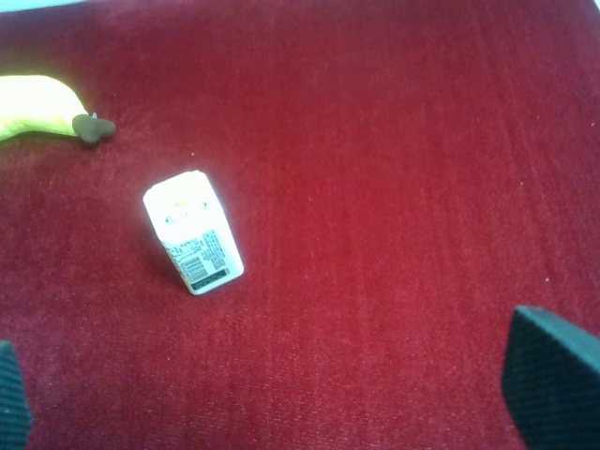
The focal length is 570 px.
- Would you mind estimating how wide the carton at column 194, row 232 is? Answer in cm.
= 4.1
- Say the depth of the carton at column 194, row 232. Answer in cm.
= 34.3
